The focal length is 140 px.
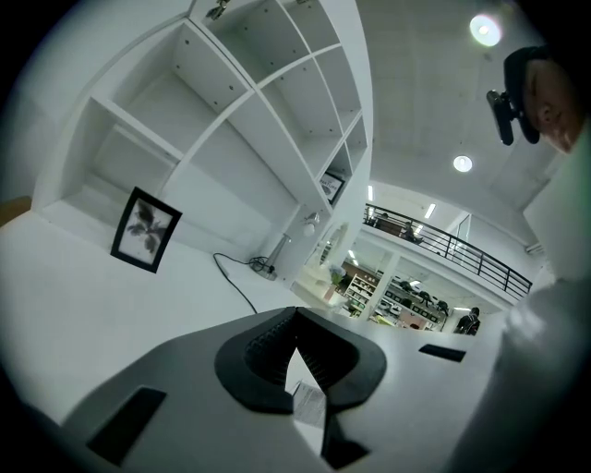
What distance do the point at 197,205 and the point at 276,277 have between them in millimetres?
531

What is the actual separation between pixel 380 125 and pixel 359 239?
3.629 meters

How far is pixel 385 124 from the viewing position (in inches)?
117.85

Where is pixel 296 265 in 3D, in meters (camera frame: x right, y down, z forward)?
(0.017, 0.158, 0.800)

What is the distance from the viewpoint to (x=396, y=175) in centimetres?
380.3

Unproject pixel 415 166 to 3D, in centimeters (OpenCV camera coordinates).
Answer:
(386.4, -229.4, 333.7)

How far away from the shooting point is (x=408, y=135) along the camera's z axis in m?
2.827

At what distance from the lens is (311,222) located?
2.085 ft

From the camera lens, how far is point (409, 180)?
3.585 m

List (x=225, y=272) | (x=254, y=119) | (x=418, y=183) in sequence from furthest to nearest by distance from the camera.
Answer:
(x=418, y=183)
(x=225, y=272)
(x=254, y=119)

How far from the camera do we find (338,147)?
593mm

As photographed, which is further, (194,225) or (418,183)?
(418,183)

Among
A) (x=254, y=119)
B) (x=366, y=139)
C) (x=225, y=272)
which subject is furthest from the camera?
(x=366, y=139)

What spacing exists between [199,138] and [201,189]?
284 mm

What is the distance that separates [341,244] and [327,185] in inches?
47.16

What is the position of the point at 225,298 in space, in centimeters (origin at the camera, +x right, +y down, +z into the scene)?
(-18.3, 16.3, 33.7)

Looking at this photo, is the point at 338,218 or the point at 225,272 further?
the point at 338,218

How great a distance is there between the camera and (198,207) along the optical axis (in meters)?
0.483

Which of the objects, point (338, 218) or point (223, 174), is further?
point (338, 218)

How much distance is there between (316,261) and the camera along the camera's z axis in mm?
1393

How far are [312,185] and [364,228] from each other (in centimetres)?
398.2

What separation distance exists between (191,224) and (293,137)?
2.136 ft

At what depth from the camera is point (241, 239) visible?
27.54 inches
